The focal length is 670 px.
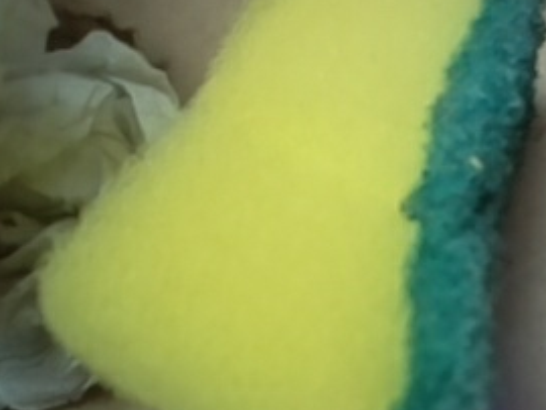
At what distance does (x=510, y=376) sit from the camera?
76 mm

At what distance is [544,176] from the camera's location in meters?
0.083

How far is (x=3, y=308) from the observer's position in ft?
0.248

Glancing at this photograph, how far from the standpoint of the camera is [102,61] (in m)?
0.076

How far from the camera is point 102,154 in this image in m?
0.074
